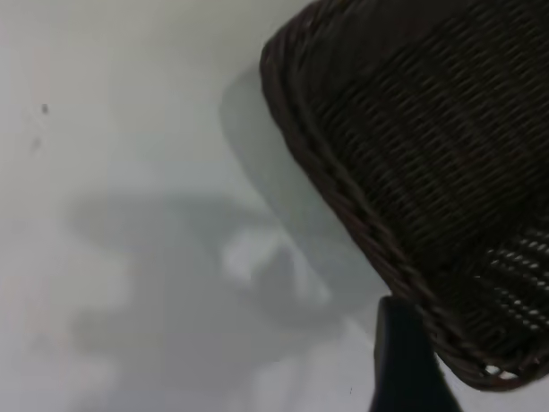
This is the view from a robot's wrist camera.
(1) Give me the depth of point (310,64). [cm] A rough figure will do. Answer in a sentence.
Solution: The z-distance from the camera to point (310,64) is 27 cm.
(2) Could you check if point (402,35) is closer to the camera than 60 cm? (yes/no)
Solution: Yes
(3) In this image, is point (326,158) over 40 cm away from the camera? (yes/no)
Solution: No
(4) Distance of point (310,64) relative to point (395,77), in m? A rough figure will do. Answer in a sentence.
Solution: A straight line from point (395,77) to point (310,64) would be 0.10 m long.
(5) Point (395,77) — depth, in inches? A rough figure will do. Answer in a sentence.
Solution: Point (395,77) has a depth from the camera of 14 in.
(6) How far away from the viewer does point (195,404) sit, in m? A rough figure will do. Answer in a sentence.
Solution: Seen from the camera, point (195,404) lies at a depth of 0.32 m.
